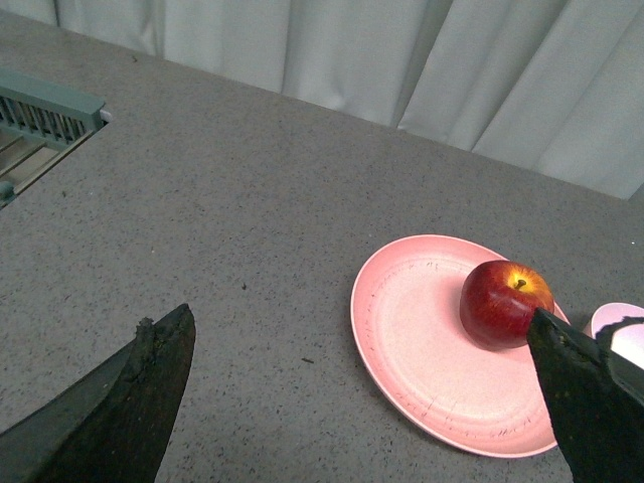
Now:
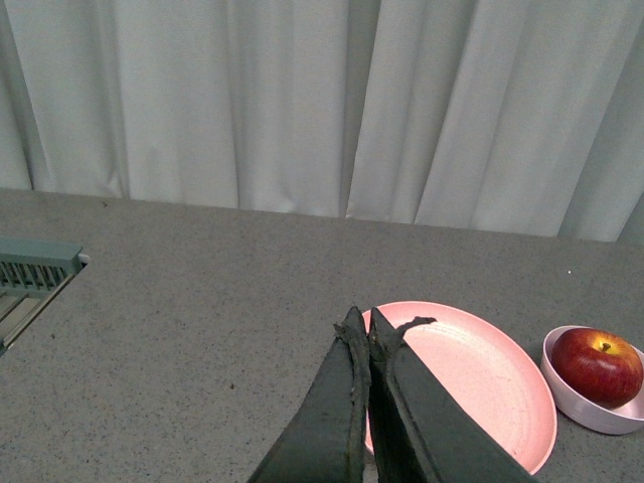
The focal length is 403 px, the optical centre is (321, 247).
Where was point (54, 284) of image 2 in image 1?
[73, 138]
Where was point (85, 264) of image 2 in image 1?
[106, 122]
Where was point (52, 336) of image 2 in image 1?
[63, 194]
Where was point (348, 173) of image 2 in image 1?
[413, 77]
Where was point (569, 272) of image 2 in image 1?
[632, 242]
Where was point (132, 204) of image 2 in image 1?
[164, 65]
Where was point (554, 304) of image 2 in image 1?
[607, 274]
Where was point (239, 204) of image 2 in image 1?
[283, 89]
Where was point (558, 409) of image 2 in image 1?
hidden
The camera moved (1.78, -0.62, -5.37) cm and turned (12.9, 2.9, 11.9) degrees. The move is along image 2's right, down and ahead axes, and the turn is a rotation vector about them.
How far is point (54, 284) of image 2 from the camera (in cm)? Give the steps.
In image 1: (73, 138)
Lens distortion: small
With the camera's turn undone = (73, 138) rotated by (-12.9, -2.9, -11.9) degrees = (41, 284)
Shift in x = 41 - 54 = -13 px
Pixels from centre = 41 - 321 = -280 px
Depth = (focal length * move right - pixels from centre * move ahead) / shift = (403 * 1.78 - (-280) * (-5.37)) / (-13) = (717.34 - 1503.6) / (-13) = -786.26 / (-13) = 60.5 cm
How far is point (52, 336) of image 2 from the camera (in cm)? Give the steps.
In image 1: (63, 194)
Lens distortion: small
With the camera's turn undone = (63, 194) rotated by (-12.9, -2.9, -11.9) degrees = (34, 343)
Shift in x = 34 - 52 = -18 px
Pixels from centre = 34 - 321 = -287 px
Depth = (focal length * move right - pixels from centre * move ahead) / shift = (403 * 1.78 - (-287) * (-5.37)) / (-18) = (717.34 - 1541.19) / (-18) = -823.85 / (-18) = 45.8 cm
